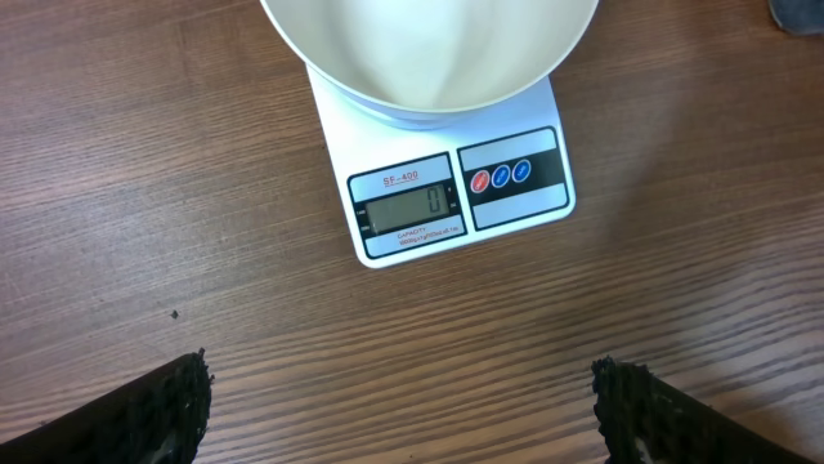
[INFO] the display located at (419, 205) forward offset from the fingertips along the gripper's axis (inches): 7
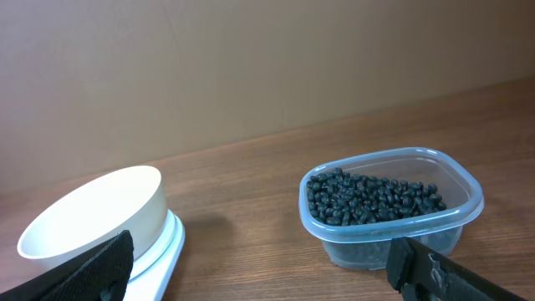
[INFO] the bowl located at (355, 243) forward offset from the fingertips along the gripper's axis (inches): 4
